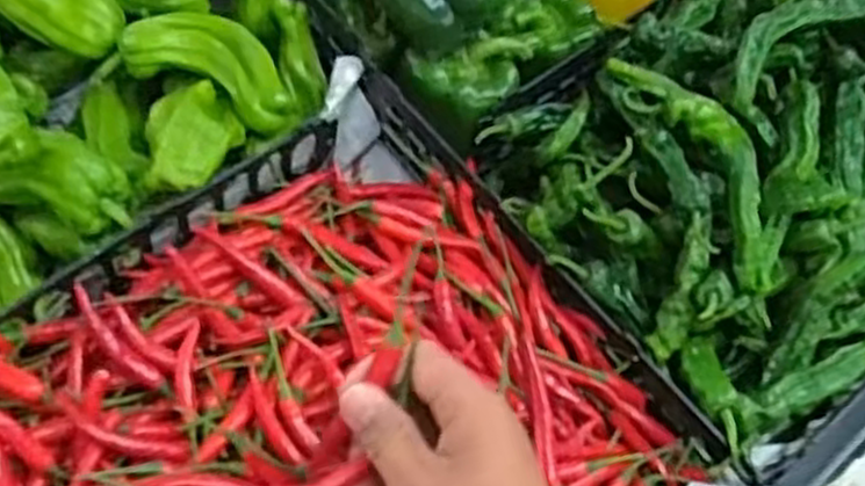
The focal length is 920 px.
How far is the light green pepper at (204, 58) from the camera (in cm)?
59.7
